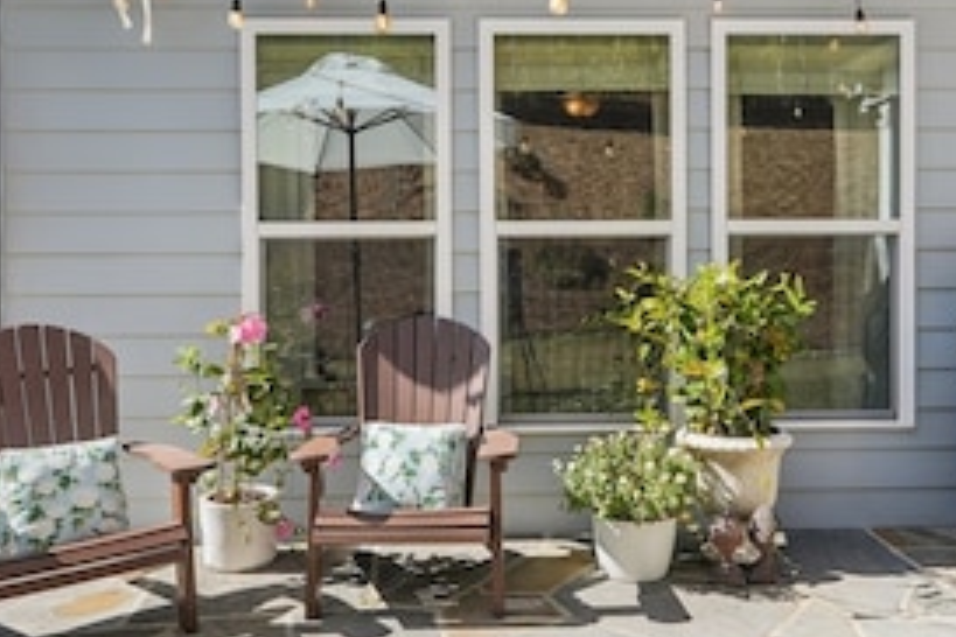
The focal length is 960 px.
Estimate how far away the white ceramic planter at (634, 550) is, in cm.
370.1
